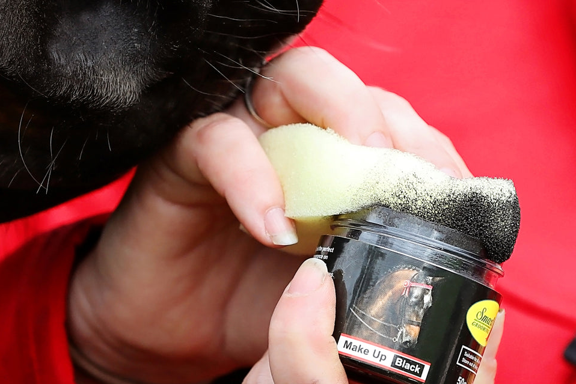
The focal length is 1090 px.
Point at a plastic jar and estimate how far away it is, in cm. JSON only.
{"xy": [410, 304], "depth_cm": 32.9}
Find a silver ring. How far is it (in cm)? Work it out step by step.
Location: (249, 96)
Edge pixels: (252, 68), (260, 125)
Apparent size = sqrt((260 - 252)**2 + (125 - 68)**2) = 58 px
Physical size ~ 2.3 cm
Distance from the camera = focal length * physical size / apparent size = 1090 * 2.3 / 58 = 43.2 cm
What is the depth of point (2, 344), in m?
0.539
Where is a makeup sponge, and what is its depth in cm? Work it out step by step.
Location: (384, 184)
Edge pixels: (269, 160), (519, 219)
Apparent size = sqrt((519 - 269)**2 + (219 - 160)**2) = 257 px
Physical size ~ 8.4 cm
Distance from the camera = focal length * physical size / apparent size = 1090 * 8.4 / 257 = 35.6 cm
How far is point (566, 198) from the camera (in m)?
0.515
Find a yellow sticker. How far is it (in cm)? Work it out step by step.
Location: (481, 320)
Edge pixels: (477, 341), (486, 299)
Apparent size = sqrt((486 - 477)**2 + (341 - 299)**2) = 43 px
Physical size ~ 1.3 cm
Distance from the camera = focal length * physical size / apparent size = 1090 * 1.3 / 43 = 33.0 cm
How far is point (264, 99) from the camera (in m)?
0.435
